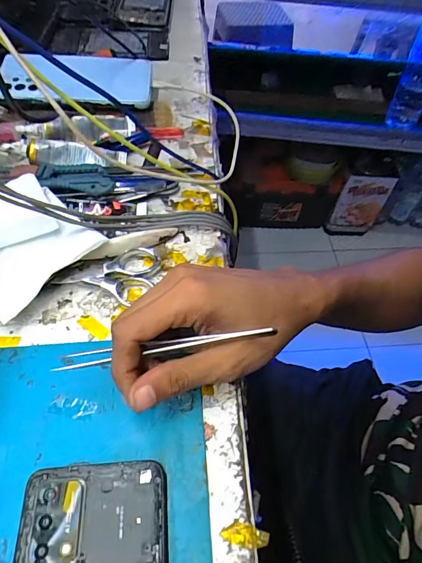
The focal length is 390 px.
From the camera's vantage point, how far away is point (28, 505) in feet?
0.658

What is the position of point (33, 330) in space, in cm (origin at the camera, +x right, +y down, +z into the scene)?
(-12.2, 3.3, 27.0)

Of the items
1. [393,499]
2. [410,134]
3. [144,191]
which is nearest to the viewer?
[144,191]

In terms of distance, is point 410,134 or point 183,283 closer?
point 183,283

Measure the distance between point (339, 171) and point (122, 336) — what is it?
121.4 cm

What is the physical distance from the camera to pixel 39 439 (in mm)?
228

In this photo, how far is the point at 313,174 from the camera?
1.272 meters

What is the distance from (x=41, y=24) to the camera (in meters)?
0.553

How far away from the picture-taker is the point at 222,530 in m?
0.204

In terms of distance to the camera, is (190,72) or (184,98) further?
(190,72)

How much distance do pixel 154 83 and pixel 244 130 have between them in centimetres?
70.8

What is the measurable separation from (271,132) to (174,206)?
84.0 cm

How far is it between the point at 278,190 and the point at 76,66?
3.183ft

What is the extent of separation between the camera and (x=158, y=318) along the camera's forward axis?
0.205 metres

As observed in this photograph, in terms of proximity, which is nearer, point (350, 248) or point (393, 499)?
point (393, 499)

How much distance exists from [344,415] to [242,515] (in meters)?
0.326

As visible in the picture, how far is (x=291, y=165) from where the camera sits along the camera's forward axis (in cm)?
127.2

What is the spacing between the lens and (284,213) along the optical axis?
1419 mm

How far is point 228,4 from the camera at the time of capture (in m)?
1.247

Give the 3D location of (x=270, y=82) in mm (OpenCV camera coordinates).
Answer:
(183, -611, 1205)

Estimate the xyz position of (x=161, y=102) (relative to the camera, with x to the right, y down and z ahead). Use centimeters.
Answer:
(-5.4, -19.6, 42.9)

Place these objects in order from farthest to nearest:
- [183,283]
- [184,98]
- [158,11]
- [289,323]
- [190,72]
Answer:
[158,11] → [190,72] → [184,98] → [289,323] → [183,283]

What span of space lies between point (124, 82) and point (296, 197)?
97.7cm
